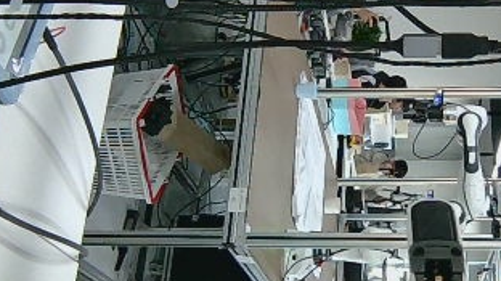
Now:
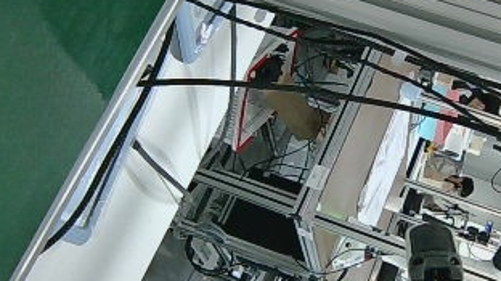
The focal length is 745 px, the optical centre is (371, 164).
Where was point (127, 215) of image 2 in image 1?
out of view
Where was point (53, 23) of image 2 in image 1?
out of view
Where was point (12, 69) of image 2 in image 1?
out of view
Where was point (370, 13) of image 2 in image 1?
out of view
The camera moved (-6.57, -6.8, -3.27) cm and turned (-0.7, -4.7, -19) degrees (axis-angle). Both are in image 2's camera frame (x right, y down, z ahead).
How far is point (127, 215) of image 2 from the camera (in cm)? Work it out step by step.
Match in image 1: out of view, so can't triangulate
Depth ≈ 103.1 cm
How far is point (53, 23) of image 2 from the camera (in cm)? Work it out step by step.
Match in image 1: out of view, so can't triangulate
Depth ≈ 27.9 cm
